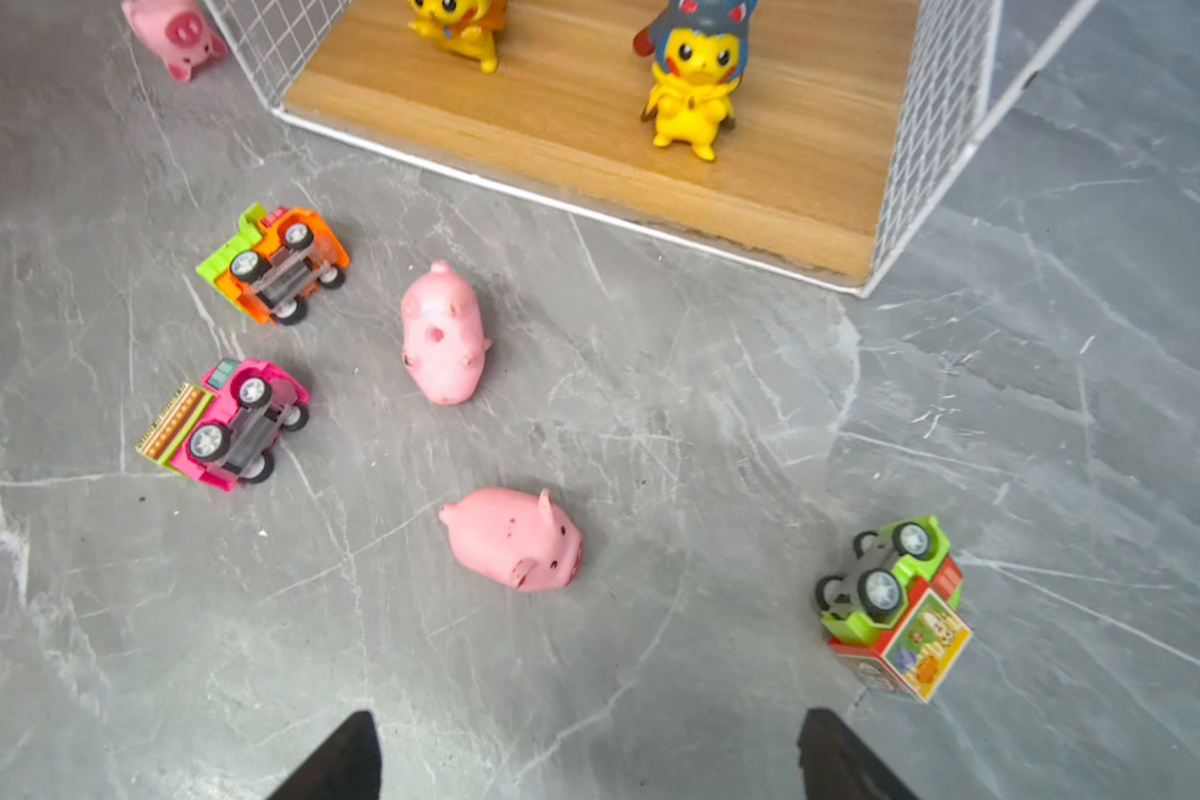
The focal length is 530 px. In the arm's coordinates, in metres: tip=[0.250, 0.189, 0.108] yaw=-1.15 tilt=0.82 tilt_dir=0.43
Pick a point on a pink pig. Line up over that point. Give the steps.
Pink pig: pixel (516, 538)
Spot straight below the gripper: (587, 689)
Gap right in the picture ≈ -0.023 m
Gap up in the picture ≈ 0.046 m
Picture right, in the arm's axes = (cos(yaw), sin(yaw)) = (cos(-1.15), sin(-1.15)) = (0.408, -0.913)
Picture up, in the arm's axes = (-sin(yaw), cos(yaw)) = (0.913, 0.408)
Move = gap right · picture right + gap up · picture up = -0.023 · (0.408, -0.913) + 0.046 · (0.913, 0.408) = (0.033, 0.040) m
Goal = tip + move = (0.250, 0.189) + (0.033, 0.040) = (0.283, 0.229) m
Length of the move = √(0.033² + 0.040²) = 0.052 m
Lined up to begin with (within 0.02 m)? 0.052 ≥ 0.02, so no
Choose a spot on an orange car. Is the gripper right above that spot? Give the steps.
Orange car: pixel (285, 256)
Spot straight below the gripper: (587, 689)
Gap right in the picture ≈ -0.123 m
Gap up in the picture ≈ 0.154 m
Picture right, in the arm's axes = (cos(yaw), sin(yaw)) = (cos(-1.15), sin(-1.15)) = (0.408, -0.913)
Picture up, in the arm's axes = (-sin(yaw), cos(yaw)) = (0.913, 0.408)
Move = gap right · picture right + gap up · picture up = -0.123 · (0.408, -0.913) + 0.154 · (0.913, 0.408) = (0.090, 0.175) m
Goal = tip + move = (0.250, 0.189) + (0.090, 0.175) = (0.340, 0.364) m
Length of the move = √(0.090² + 0.175²) = 0.197 m
Lined up (within 0.02 m)? 0.197 ≥ 0.02, so no
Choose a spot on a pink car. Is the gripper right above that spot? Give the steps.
Pink car: pixel (226, 417)
Spot straight below the gripper: (587, 689)
Gap right in the picture ≈ -0.129 m
Gap up in the picture ≈ 0.086 m
Picture right, in the arm's axes = (cos(yaw), sin(yaw)) = (cos(-1.15), sin(-1.15)) = (0.408, -0.913)
Picture up, in the arm's axes = (-sin(yaw), cos(yaw)) = (0.913, 0.408)
Move = gap right · picture right + gap up · picture up = -0.129 · (0.408, -0.913) + 0.086 · (0.913, 0.408) = (0.026, 0.153) m
Goal = tip + move = (0.250, 0.189) + (0.026, 0.153) = (0.276, 0.342) m
Length of the move = √(0.026² + 0.153²) = 0.155 m
Lined up (within 0.02 m)? 0.155 ≥ 0.02, so no
